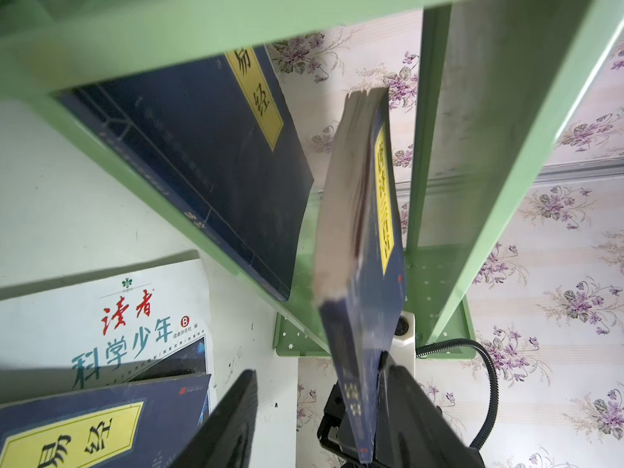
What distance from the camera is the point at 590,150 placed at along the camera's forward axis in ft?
1.957

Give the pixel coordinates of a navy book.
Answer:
(361,259)

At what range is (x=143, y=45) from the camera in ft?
0.225

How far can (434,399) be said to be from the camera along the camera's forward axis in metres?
0.624

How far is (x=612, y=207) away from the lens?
24.40 inches

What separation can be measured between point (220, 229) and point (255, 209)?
0.038 metres

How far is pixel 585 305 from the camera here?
588 mm

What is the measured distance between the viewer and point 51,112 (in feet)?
0.276

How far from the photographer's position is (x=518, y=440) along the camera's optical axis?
562mm

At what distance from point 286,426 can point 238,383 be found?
57.0 cm

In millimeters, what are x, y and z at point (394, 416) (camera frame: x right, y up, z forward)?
(28, -58, 88)

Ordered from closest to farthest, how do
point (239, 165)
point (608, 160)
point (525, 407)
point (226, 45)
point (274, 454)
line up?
1. point (226, 45)
2. point (239, 165)
3. point (274, 454)
4. point (525, 407)
5. point (608, 160)

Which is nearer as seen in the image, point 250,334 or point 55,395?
point 55,395

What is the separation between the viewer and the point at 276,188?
20.6cm

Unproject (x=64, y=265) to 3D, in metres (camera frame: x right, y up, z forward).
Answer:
(-0.174, -0.021, 0.195)

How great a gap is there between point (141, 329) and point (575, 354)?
84.3 centimetres

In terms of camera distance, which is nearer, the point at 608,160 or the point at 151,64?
the point at 151,64

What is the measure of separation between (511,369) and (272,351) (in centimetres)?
55.9
